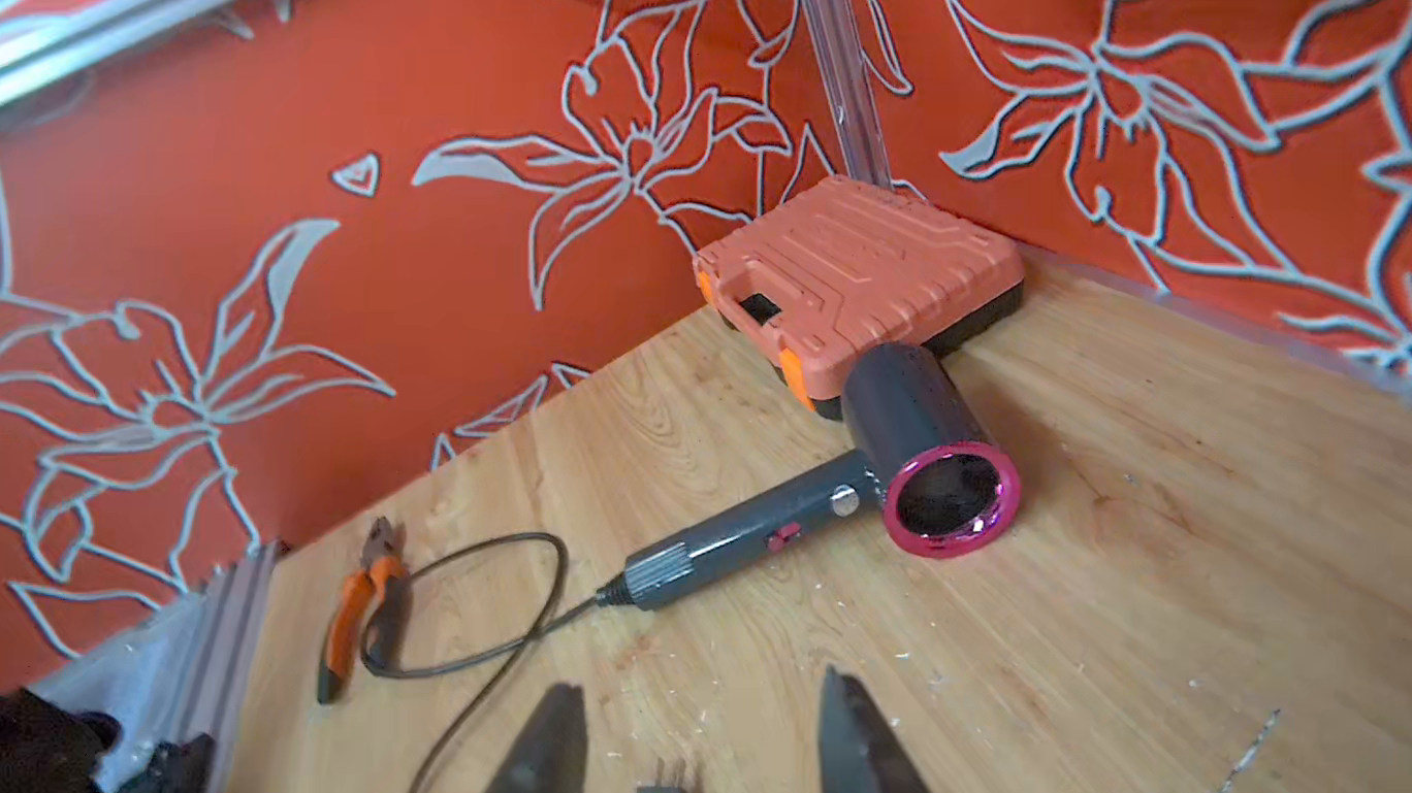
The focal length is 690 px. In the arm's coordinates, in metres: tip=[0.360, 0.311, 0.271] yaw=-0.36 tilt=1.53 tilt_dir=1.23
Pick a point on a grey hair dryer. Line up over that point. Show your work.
Grey hair dryer: pixel (916, 448)
Spot straight below the gripper: below the image
Offset right in the image ≈ 0.058 m
Offset up in the image ≈ 0.240 m
Image right, in the arm's axes = (cos(yaw), sin(yaw)) = (cos(-0.36), sin(-0.36)) = (0.936, -0.352)
Image up, in the arm's axes = (-sin(yaw), cos(yaw)) = (0.352, 0.936)
Move = offset right × image right + offset up × image up = 0.058 × (0.936, -0.352) + 0.240 × (0.352, 0.936) = (0.139, 0.204) m
New position = tip + move = (0.360, 0.311) + (0.139, 0.204) = (0.499, 0.515) m
Length of the move = √(0.139² + 0.204²) = 0.247 m
Lined up already (within 0.02 m)? 0.247 ≥ 0.02, so no
